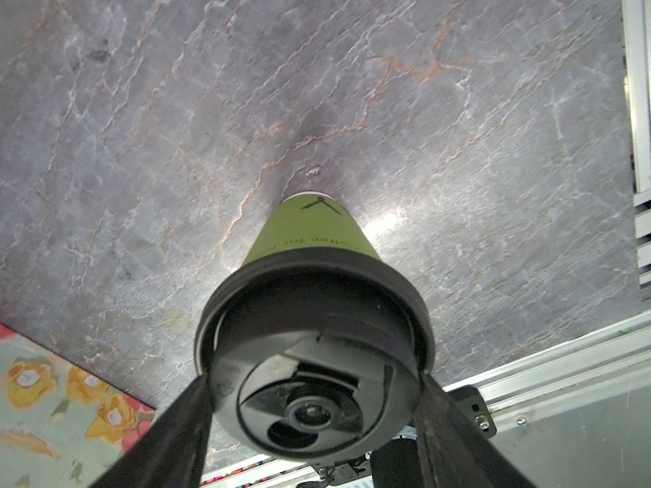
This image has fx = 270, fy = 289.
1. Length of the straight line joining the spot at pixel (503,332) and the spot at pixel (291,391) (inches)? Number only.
9.2
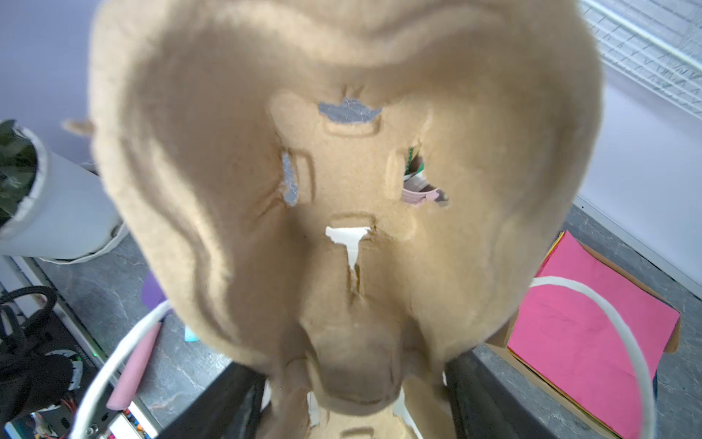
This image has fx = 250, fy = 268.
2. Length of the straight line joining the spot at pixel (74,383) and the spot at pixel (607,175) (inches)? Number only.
35.0
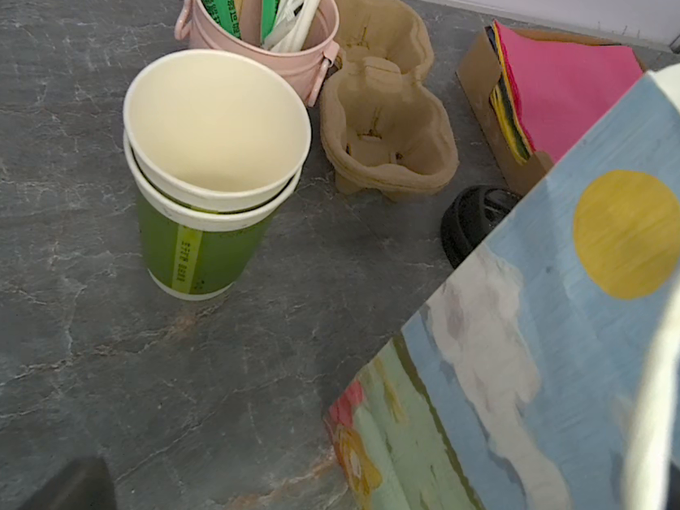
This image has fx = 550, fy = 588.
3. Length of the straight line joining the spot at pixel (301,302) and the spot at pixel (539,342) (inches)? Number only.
8.5
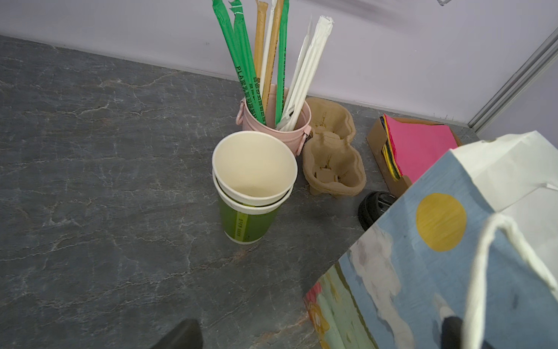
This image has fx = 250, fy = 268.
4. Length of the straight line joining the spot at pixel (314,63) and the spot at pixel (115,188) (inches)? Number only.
12.2
